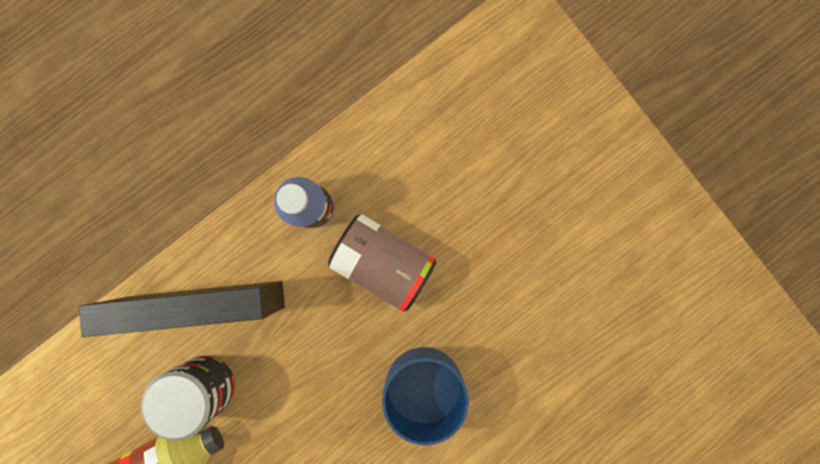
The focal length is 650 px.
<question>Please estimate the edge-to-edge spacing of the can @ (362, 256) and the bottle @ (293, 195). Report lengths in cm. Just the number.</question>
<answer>2.9</answer>
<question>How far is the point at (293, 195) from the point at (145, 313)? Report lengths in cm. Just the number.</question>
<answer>20.1</answer>
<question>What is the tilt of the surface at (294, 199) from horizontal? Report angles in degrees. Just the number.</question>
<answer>0</answer>
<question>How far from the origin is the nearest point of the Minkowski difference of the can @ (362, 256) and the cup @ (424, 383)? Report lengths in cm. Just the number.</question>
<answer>5.0</answer>
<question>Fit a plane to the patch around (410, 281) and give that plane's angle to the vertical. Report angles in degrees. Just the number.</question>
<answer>89</answer>
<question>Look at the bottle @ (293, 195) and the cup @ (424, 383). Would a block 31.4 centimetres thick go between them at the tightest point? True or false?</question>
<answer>false</answer>
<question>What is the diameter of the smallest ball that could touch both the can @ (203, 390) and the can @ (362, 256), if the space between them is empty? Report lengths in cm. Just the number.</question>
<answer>17.7</answer>
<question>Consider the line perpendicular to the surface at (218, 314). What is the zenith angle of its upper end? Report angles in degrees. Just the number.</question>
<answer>0</answer>
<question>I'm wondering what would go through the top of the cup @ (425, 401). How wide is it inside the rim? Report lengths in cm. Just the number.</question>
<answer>9.0</answer>
